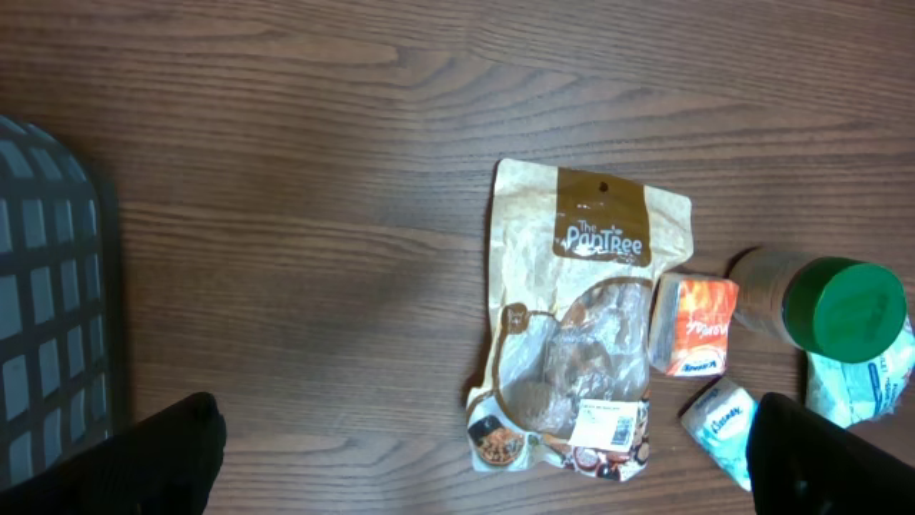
(1) Looking from the bottom of the picture upward, is the wipes packet seen at (716, 421) seen later than the orange packet seen at (696, 299)?
Solution: no
(2) If the photo were mistakenly rotated 180 degrees and then flipped left-to-right, which side of centre would the orange packet seen at (696, 299) be on, right or left?
Solution: right
